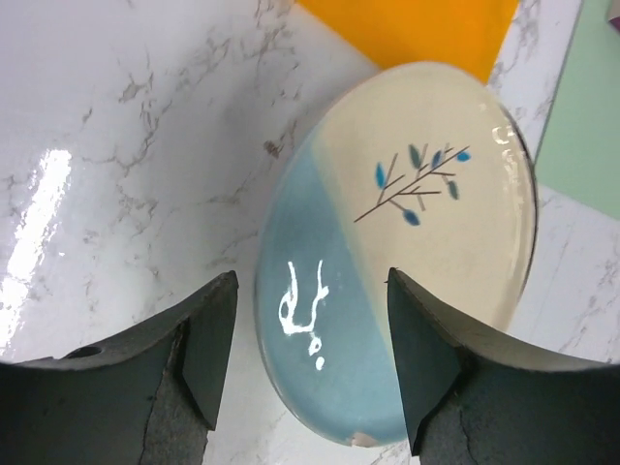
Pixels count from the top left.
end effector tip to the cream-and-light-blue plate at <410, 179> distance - 0.085 metres
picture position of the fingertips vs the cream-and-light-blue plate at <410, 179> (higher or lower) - lower
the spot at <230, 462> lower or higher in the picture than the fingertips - lower
